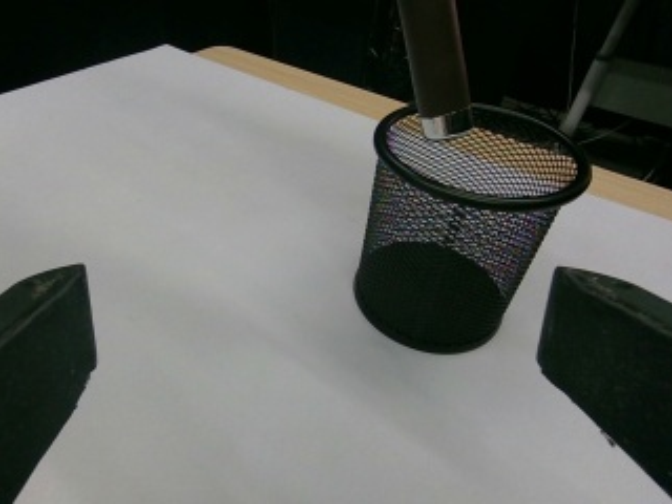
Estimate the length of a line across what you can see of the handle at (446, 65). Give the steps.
Actual size ~ 1.9 cm
Edges: (410, 71), (466, 62)
Apparent size = sqrt((466 - 410)**2 + (71 - 62)**2) = 57 px
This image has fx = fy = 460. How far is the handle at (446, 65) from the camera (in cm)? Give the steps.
Depth = focal length * actual size / apparent size = 460 * 1.9 / 57 = 15.3 cm
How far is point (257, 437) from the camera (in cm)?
20.0
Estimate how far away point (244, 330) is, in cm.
24.4
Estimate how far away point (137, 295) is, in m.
0.261
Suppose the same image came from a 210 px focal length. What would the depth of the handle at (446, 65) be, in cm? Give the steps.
Depth = focal length * actual size / apparent size = 210 * 1.9 / 57 = 7.0 cm
